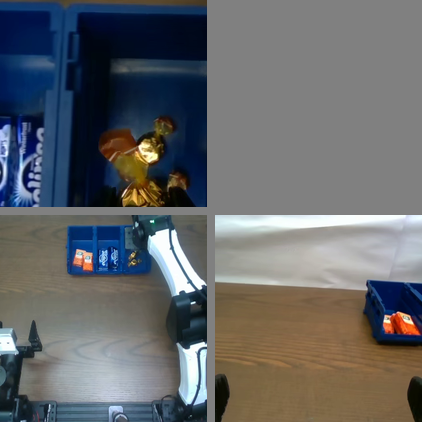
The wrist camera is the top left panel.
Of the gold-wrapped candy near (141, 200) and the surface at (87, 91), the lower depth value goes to the gold-wrapped candy near (141, 200).
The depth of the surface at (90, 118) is 16.5cm.
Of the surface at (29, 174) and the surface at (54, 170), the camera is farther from the surface at (29, 174).
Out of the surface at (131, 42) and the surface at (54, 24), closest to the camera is the surface at (54, 24).
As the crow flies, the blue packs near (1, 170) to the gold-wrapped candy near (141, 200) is 13.9cm.
